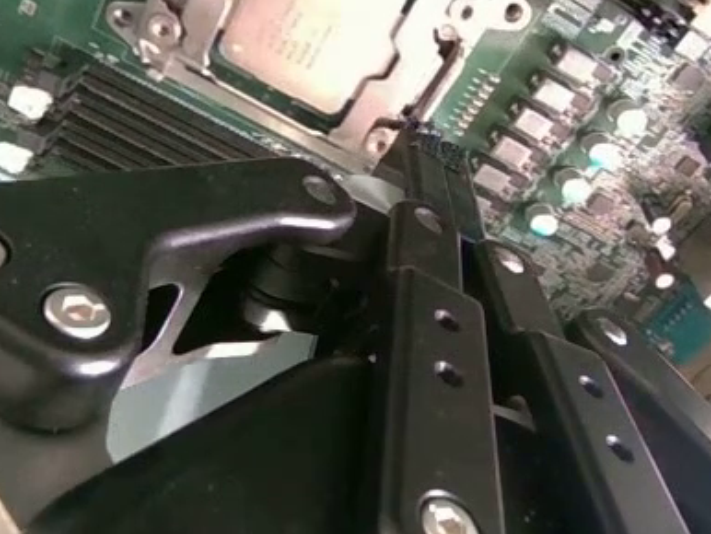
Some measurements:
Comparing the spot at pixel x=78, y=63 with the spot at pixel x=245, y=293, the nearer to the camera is the spot at pixel x=245, y=293.
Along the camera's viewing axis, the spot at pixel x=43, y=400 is 7.1 cm out.
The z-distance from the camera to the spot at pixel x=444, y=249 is 11.9 cm.
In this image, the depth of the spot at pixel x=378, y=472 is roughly 7.1 cm.
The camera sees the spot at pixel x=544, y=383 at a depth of 9.4 cm.
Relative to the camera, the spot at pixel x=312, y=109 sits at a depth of 21.0 cm.
